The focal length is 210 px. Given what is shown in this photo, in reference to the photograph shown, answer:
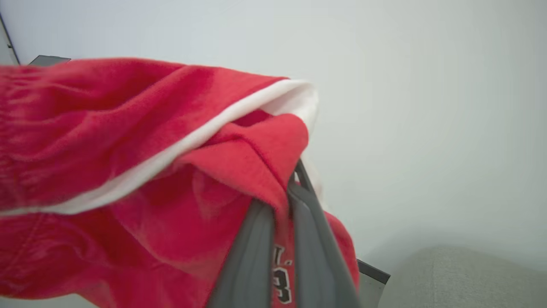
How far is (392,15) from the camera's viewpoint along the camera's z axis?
36.5cm

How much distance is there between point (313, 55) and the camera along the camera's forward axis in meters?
0.48

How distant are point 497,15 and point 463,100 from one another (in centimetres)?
12.6

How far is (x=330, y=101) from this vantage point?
0.49 meters

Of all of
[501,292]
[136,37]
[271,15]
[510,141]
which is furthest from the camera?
[136,37]

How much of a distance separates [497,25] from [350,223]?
49.1 cm

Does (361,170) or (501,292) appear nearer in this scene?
(501,292)

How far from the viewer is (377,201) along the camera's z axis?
0.51 metres

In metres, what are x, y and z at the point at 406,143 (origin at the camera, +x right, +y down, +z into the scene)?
(0.264, -0.017, 0.427)

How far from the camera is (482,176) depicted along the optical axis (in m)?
0.37

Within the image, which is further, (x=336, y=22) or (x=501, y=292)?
(x=336, y=22)

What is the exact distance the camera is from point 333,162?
545 millimetres

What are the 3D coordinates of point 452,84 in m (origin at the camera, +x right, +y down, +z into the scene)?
(0.297, -0.113, 0.351)

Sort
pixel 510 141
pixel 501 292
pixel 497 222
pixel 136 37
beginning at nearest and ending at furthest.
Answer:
pixel 501 292
pixel 510 141
pixel 497 222
pixel 136 37

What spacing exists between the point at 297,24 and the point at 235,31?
169mm

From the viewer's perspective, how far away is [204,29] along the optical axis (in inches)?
22.10

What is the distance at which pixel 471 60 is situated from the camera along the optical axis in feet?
1.07

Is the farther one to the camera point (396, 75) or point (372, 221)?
point (372, 221)

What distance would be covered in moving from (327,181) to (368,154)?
0.14m

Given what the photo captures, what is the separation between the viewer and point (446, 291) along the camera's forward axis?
0.30 m

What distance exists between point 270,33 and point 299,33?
0.08 meters

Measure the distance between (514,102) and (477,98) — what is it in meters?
0.05

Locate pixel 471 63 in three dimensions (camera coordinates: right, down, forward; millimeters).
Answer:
(310, -140, 326)
